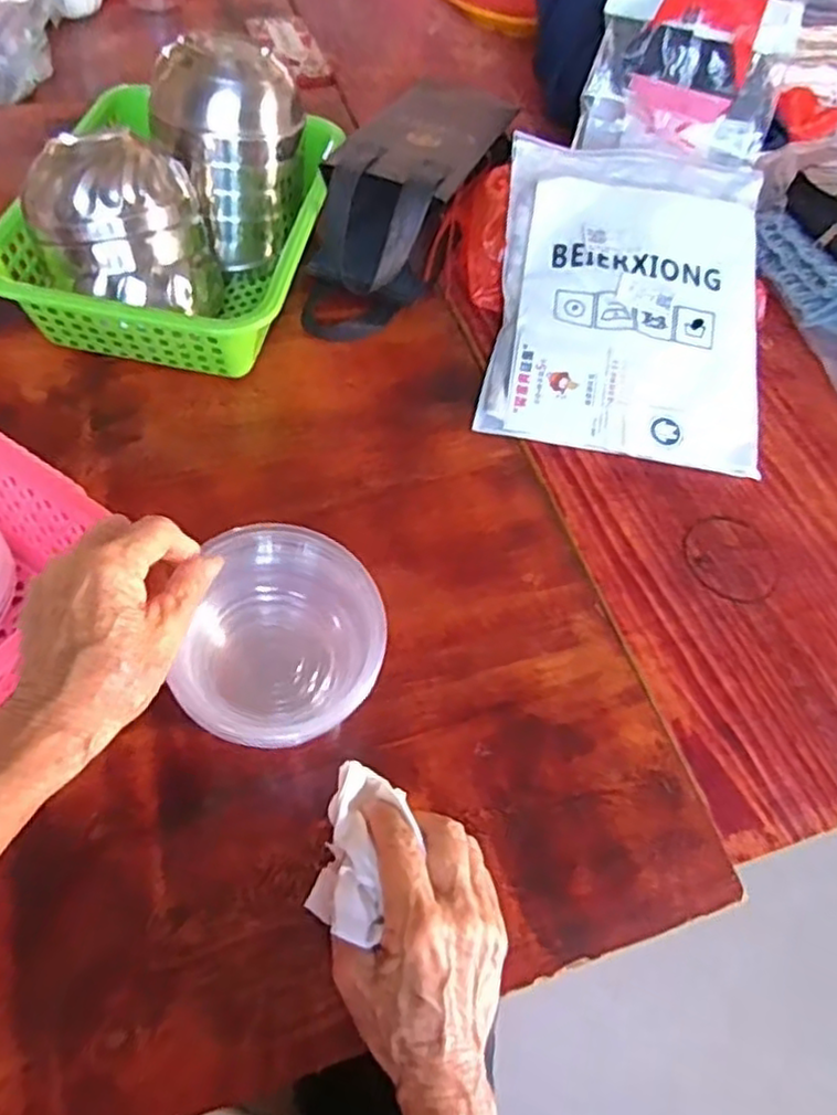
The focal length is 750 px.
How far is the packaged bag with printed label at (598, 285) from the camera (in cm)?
63.7
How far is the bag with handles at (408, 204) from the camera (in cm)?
69.5
